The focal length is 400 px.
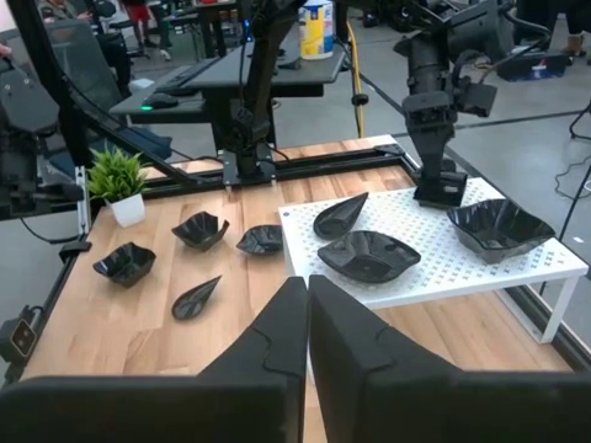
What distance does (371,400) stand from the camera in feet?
0.196

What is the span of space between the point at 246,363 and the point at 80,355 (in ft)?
1.982

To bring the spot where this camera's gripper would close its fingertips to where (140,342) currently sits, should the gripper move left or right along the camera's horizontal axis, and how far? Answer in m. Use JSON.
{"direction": "left", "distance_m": 0.229}

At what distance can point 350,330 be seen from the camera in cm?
7.4

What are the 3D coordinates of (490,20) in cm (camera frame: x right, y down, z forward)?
(24.5, -25.3, 51.7)

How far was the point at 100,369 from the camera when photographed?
0.531m

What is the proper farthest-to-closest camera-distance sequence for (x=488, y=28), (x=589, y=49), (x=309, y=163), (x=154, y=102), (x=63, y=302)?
(x=589, y=49) > (x=154, y=102) > (x=309, y=163) > (x=63, y=302) > (x=488, y=28)

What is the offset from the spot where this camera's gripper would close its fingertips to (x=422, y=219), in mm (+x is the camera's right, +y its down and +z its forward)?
(167, -21, 440)

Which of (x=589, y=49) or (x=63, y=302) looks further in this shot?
(x=589, y=49)

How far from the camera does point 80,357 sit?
1.804 ft

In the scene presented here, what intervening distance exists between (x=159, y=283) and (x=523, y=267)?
1.751 feet

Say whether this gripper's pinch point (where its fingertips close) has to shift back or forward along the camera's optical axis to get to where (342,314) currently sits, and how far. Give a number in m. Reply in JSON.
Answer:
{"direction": "back", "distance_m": 0.028}

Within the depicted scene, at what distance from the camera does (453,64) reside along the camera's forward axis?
570mm

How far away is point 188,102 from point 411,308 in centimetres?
100.1

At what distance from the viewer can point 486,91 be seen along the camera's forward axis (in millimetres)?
555

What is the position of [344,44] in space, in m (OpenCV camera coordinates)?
(0.170, -0.624, 1.426)

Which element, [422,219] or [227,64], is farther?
[227,64]

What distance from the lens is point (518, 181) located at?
246.1cm

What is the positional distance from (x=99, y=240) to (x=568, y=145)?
3.067 m

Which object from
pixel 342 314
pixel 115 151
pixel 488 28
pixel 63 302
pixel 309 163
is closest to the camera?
pixel 342 314

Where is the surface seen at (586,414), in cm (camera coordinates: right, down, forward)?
(2.6, 1.7, 3.8)

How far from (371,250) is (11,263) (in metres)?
2.299

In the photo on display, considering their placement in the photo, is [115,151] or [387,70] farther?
[387,70]

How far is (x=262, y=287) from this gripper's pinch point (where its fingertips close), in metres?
0.552

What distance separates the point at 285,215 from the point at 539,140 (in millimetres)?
2934

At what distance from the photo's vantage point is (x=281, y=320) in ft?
0.248

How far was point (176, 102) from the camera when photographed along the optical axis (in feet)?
4.202
